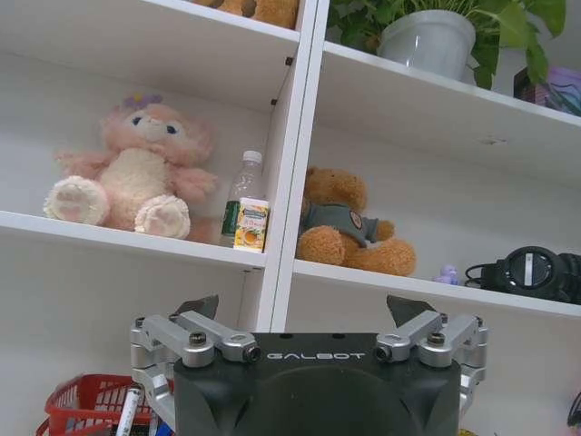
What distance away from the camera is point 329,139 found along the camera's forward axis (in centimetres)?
79.2

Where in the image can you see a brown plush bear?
(345, 232)

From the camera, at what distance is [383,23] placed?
622 mm

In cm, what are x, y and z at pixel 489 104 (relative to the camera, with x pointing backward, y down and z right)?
(-62.6, -20.6, 36.1)

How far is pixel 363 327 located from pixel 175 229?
45.5 cm

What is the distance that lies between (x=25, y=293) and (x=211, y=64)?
1.693 feet

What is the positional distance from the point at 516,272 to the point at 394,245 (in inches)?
10.28

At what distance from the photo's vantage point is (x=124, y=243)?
1.443 feet

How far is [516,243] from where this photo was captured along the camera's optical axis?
0.860 m

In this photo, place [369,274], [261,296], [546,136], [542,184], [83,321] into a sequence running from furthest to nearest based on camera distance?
[542,184] > [546,136] > [83,321] > [369,274] > [261,296]

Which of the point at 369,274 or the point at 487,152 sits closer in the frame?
the point at 369,274

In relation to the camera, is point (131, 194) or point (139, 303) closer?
point (131, 194)

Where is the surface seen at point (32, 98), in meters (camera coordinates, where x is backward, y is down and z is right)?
(-0.668, -0.232, -0.481)

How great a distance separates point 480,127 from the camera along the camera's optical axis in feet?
2.300

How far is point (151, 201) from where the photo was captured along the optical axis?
1.598 ft

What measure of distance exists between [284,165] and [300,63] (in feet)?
0.549

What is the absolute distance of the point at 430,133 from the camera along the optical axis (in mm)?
757

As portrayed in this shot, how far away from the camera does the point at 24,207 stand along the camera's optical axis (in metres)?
0.637
